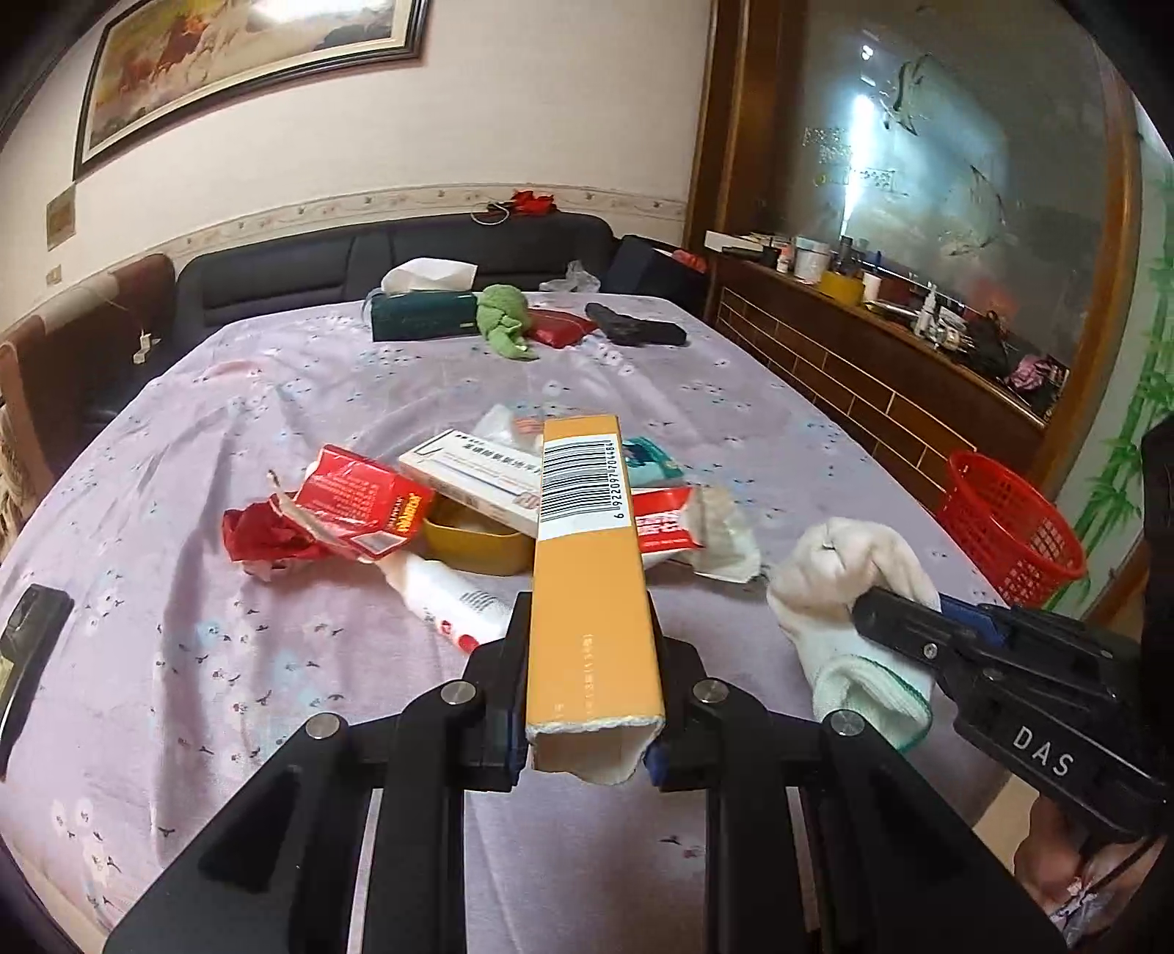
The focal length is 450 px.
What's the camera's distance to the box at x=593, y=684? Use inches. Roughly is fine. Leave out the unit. 3
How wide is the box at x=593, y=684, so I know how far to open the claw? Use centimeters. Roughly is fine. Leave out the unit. 2
